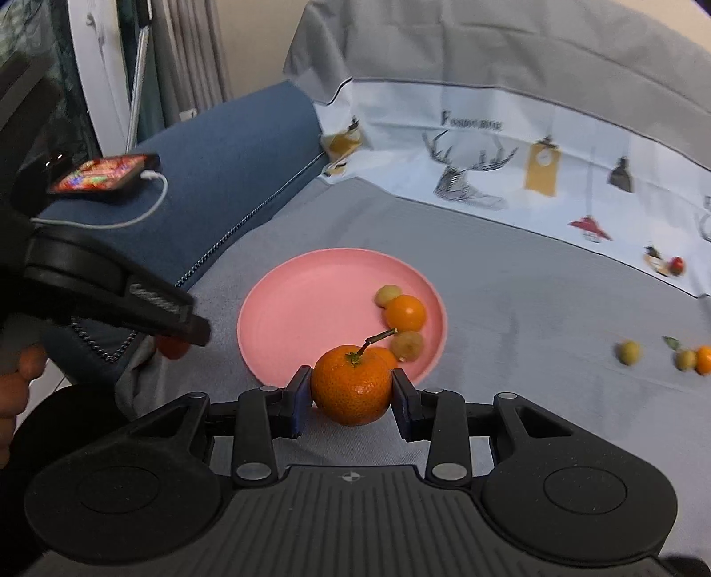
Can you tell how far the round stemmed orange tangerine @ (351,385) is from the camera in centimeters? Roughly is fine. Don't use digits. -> Twelve centimetres.
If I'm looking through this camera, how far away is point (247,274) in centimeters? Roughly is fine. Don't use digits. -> Thirty-seven centimetres.
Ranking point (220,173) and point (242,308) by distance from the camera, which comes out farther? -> Point (220,173).
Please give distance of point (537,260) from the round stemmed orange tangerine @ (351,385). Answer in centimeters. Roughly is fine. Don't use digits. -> Thirty-eight centimetres.
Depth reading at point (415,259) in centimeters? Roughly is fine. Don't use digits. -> Forty-one centimetres.
